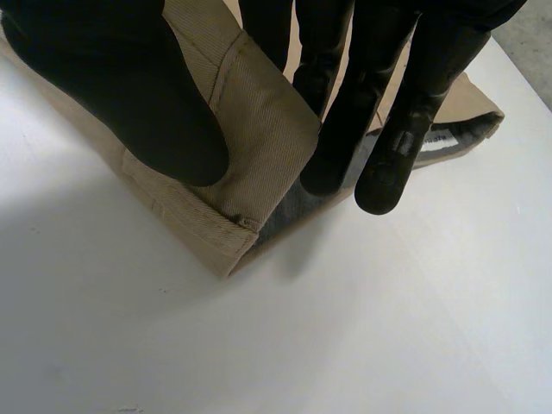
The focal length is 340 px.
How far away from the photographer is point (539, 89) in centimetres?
55.7

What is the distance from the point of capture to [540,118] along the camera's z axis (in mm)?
518

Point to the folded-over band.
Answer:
[259, 128]

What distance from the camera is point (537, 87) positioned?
1.829 feet

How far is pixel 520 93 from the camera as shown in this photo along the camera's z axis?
20.63 inches

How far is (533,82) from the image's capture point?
0.560m

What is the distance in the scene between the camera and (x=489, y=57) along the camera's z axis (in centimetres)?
53.0

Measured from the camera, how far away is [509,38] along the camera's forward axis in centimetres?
56.3

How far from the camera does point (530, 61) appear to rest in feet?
1.818
